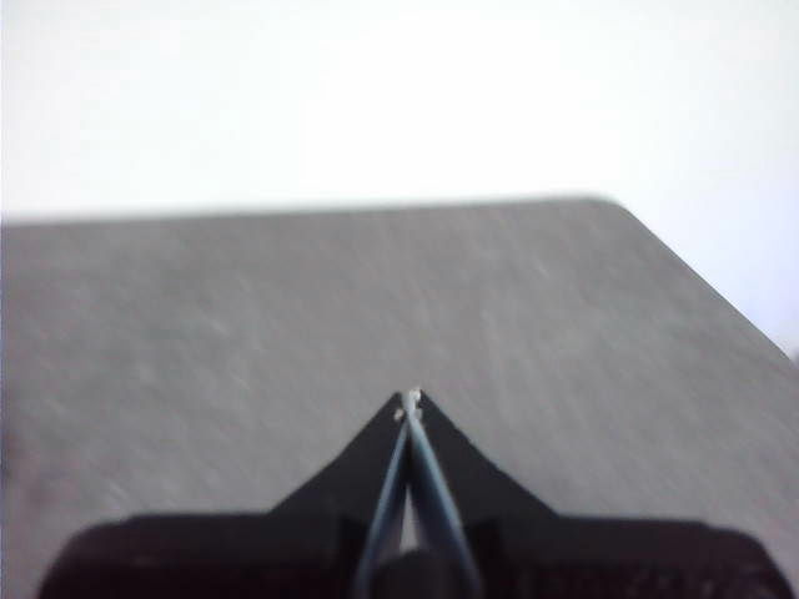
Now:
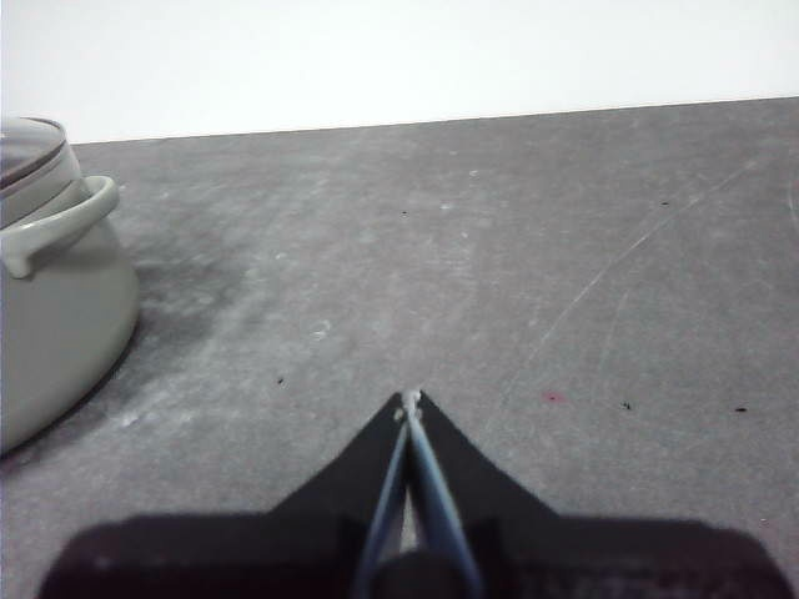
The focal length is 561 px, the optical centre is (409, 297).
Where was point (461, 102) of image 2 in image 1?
[231, 192]
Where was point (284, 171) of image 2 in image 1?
[42, 274]
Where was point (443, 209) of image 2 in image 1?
[222, 324]
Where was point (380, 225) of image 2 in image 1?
[159, 347]
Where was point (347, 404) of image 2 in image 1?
hidden
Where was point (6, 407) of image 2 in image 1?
out of view
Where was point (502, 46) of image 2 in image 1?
[267, 148]
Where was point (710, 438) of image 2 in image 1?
hidden
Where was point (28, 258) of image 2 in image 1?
out of view
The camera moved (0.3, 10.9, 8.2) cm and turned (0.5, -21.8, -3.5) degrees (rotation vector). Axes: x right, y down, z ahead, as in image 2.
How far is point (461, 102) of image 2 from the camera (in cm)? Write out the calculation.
In image 1: (231, 192)
Lens distortion: small
Corrected for the turn = (231, 192) rotated by (-0.5, 21.8, 3.5) degrees = (456, 198)
Shift in y = 198 - 102 = 96 px
Pixels from centre = 198 - 297 = -99 px
Depth = (focal length * move down - pixels from centre * move ahead) / shift = (561 * 10.9 - (-99) * 8.2) / 96 = (6114.9 - (-811.8)) / 96 = 6926.7 / 96 = 72.2 cm
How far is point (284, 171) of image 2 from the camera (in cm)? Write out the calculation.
In image 1: (42, 274)
Lens distortion: small
Corrected for the turn = (42, 274) rotated by (-0.5, 21.8, 3.5) degrees = (297, 269)
Shift in y = 269 - 171 = 98 px
Pixels from centre = 269 - 297 = -28 px
Depth = (focal length * move down - pixels from centre * move ahead) / shift = (561 * 10.9 - (-28) * 8.2) / 98 = (6114.9 - (-229.6)) / 98 = 6344.5 / 98 = 64.7 cm
